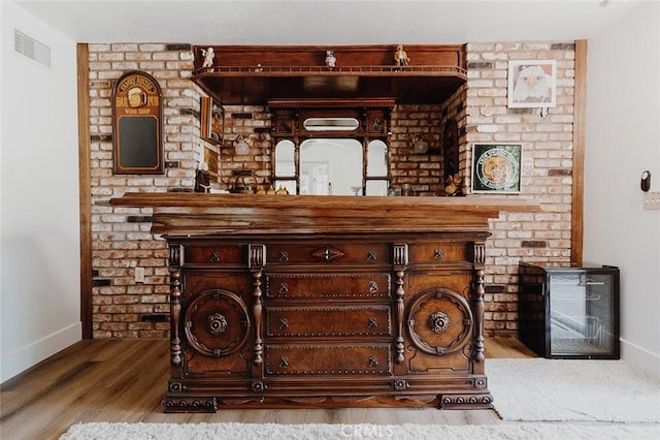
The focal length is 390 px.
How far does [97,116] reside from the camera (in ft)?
11.2

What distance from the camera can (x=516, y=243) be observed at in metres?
3.47

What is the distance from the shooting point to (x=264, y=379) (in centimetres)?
217

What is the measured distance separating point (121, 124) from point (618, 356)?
444 cm

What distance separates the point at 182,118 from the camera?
3.43m

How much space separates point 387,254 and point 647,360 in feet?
7.02

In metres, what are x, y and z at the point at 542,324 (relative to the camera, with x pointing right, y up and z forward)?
(1.65, -0.81, 3.03)

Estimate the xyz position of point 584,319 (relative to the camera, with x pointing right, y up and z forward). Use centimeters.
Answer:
(199, -78, 306)

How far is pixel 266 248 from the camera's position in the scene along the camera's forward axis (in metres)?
2.15

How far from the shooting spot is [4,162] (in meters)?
2.66

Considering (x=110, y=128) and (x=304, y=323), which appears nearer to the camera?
(x=304, y=323)

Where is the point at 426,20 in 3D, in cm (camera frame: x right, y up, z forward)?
(75, 156, 306)

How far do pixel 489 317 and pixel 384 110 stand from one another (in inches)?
88.3

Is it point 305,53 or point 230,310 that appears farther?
point 305,53

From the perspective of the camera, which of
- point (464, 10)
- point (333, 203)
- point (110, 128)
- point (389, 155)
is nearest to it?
point (333, 203)

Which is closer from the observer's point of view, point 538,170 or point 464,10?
point 464,10

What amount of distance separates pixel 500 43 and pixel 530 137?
2.83ft

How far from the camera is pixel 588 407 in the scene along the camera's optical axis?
2.22m

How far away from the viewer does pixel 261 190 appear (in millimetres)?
3932

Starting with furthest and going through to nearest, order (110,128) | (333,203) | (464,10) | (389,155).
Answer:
(389,155), (110,128), (464,10), (333,203)

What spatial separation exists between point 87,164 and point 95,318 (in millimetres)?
1359

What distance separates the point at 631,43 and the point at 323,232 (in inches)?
110

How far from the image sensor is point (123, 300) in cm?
347
